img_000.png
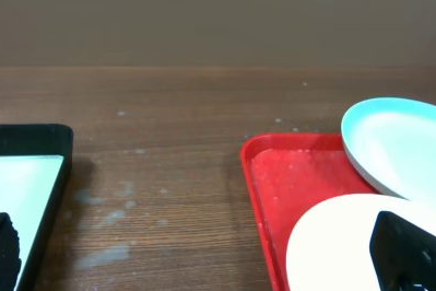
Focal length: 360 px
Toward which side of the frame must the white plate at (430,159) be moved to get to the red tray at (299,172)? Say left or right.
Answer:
Left.
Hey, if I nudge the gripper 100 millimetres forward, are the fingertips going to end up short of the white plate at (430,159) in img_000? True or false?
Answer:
True.
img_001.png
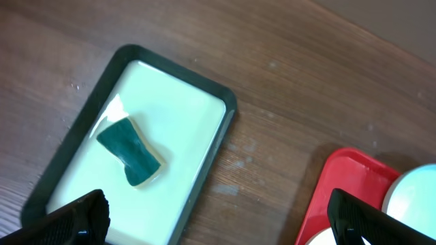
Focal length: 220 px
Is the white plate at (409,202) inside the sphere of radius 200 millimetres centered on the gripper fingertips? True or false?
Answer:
False.
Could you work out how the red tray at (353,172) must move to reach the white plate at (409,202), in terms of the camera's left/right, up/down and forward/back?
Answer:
Right: 97 millimetres; down: 51 millimetres; forward: 1 millimetre.
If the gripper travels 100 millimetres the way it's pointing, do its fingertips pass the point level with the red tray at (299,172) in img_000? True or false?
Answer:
False.
